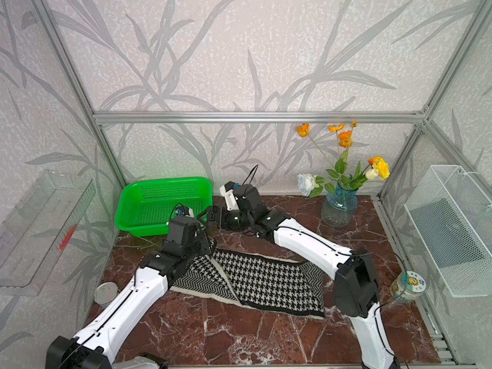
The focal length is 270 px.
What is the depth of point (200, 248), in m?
0.73
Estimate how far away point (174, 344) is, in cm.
82.5
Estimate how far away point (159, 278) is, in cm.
53.7
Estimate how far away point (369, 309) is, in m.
0.58
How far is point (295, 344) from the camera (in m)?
0.82
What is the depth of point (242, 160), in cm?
114.1
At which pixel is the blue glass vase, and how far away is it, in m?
(338, 207), 1.035 m
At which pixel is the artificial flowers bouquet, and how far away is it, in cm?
(342, 172), 94.1 cm
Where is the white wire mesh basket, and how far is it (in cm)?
(438, 206), 94.4 cm
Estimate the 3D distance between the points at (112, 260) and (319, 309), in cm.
77.0
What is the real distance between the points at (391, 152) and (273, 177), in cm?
49.9
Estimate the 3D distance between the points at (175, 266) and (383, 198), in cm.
108.0
